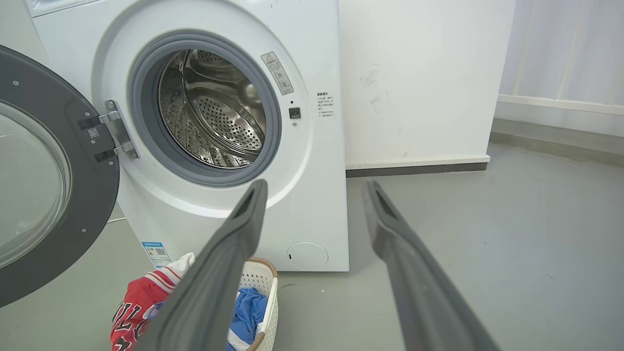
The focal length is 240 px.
the door at [44, 181] camera distance - 433 millimeters
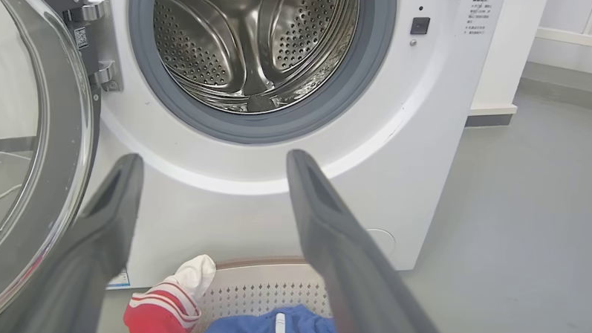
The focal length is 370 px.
the spot at pixel [16, 228] camera distance - 306 millimeters
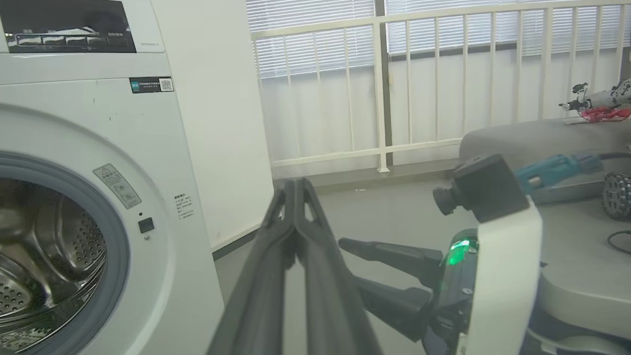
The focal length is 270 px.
the machine at [124, 143] camera distance - 402 millimeters
